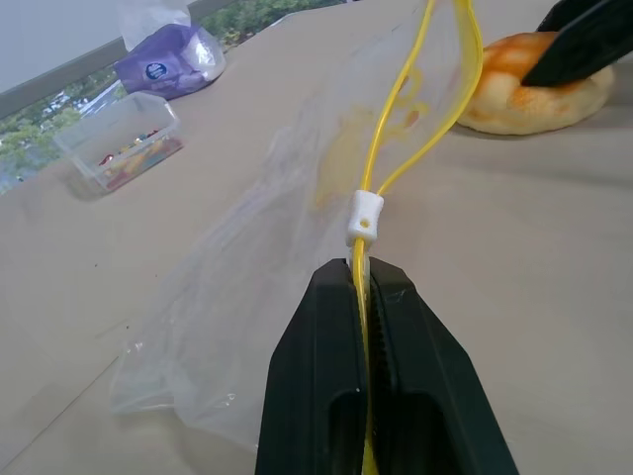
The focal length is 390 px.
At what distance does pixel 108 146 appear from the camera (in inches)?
15.35

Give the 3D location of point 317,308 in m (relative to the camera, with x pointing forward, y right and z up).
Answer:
(0.072, 0.000, -0.013)

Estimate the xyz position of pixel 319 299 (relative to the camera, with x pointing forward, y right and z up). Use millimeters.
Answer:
(75, 0, -12)

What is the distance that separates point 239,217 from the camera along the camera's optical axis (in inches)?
9.23

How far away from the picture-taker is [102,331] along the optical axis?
0.200 meters

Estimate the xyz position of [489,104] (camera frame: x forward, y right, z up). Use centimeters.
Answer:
(22.1, 9.8, 7.7)

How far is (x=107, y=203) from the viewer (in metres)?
0.323

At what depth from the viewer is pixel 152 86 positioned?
0.501 meters

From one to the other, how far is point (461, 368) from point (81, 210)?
1.151 ft

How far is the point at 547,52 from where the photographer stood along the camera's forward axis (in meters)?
0.203

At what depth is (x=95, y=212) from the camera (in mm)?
317

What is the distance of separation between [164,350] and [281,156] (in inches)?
5.91

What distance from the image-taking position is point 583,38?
0.190 meters

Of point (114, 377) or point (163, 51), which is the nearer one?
point (114, 377)

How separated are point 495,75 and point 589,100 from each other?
5.1cm

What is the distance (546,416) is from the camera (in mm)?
113

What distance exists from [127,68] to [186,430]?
49.9 cm

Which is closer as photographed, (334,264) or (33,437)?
(334,264)

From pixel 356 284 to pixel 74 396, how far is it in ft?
0.527

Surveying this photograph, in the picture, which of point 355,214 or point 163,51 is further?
point 163,51

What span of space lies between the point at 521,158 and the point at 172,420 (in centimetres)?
20.5

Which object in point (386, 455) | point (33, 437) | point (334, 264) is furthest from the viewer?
point (33, 437)

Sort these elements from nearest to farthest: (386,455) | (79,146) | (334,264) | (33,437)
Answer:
1. (386,455)
2. (334,264)
3. (33,437)
4. (79,146)
